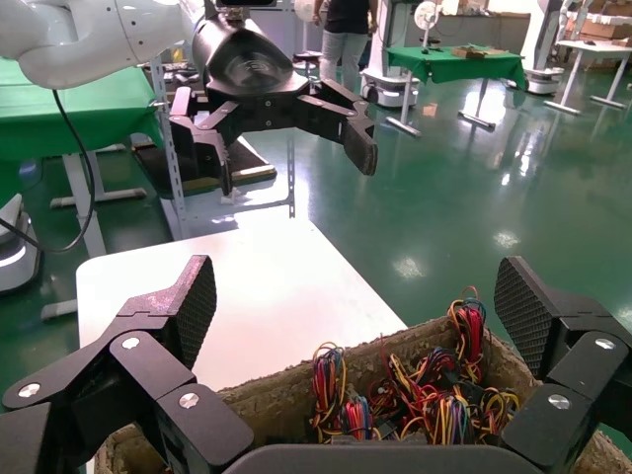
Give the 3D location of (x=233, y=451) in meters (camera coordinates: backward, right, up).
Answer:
(-0.068, -0.013, -0.034)

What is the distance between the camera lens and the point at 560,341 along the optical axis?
0.349 ft

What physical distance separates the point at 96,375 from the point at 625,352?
11.5 centimetres

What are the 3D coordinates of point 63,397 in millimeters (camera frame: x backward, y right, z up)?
(-85, -50, -32)

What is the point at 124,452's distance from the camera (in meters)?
0.345

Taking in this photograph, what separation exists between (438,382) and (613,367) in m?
0.321

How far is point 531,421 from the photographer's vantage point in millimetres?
71

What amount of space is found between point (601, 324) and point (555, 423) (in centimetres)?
4.5

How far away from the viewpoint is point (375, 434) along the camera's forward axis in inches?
13.02

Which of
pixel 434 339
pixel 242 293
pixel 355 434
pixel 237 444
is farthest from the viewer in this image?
pixel 242 293

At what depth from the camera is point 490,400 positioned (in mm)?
344

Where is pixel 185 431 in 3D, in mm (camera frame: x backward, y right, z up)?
(-73, -22, -33)

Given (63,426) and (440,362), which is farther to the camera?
(440,362)

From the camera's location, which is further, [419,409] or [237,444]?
[419,409]

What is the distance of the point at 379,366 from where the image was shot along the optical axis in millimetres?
419

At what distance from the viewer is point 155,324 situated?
0.108m

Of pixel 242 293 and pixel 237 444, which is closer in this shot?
pixel 237 444

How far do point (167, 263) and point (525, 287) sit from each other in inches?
33.86

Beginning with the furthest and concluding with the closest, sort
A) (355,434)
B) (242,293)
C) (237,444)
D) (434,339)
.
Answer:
(242,293), (434,339), (355,434), (237,444)

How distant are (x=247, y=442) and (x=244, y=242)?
90.2cm

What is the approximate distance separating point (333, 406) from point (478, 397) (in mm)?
124

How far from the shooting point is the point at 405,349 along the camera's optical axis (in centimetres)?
42.8

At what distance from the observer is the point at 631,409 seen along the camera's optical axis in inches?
3.54
